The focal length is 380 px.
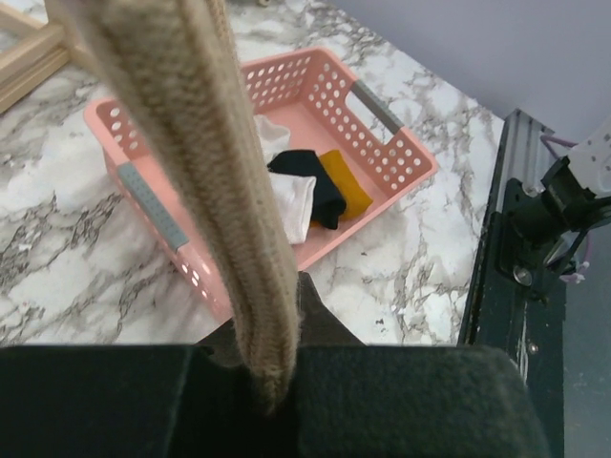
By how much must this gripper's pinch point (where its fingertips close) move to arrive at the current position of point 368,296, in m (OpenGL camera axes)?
(0.071, -0.048, -0.253)

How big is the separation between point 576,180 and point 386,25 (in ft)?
1.518

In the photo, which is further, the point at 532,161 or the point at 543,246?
the point at 532,161

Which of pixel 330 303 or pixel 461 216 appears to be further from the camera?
pixel 461 216

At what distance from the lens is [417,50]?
717 millimetres

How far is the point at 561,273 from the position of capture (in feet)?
1.740

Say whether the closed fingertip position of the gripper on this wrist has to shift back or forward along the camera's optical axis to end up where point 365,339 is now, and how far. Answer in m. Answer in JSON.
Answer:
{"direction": "forward", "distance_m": 0.227}

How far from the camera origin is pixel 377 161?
0.467 metres

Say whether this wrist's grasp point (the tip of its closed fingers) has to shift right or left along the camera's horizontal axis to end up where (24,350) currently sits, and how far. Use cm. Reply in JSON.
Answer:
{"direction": "left", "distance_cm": 1.9}

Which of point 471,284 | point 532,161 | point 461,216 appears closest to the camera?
point 471,284

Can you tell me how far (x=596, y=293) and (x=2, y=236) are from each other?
2.350 ft

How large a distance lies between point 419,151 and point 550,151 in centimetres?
44.6

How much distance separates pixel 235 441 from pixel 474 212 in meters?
0.543

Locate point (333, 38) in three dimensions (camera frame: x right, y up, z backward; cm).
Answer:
(4.2, 33.1, -63.0)

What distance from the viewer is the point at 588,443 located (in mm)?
406

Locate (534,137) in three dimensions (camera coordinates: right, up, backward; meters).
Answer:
(0.432, 0.184, -0.711)

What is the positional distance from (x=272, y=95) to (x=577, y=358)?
50.0 cm

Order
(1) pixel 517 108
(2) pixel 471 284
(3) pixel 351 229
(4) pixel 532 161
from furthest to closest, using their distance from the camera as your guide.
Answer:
1. (1) pixel 517 108
2. (4) pixel 532 161
3. (2) pixel 471 284
4. (3) pixel 351 229

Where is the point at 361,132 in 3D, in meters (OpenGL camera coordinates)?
(0.065, 0.126, -0.463)

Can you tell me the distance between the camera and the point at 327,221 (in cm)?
40.0

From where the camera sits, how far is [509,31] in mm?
639

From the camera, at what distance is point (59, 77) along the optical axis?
395 mm

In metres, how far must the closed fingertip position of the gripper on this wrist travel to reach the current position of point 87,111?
0.248

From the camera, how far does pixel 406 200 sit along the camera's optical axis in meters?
0.497

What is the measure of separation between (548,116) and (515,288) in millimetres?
422

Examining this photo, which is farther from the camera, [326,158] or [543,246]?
[543,246]

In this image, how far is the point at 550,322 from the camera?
1.564 feet
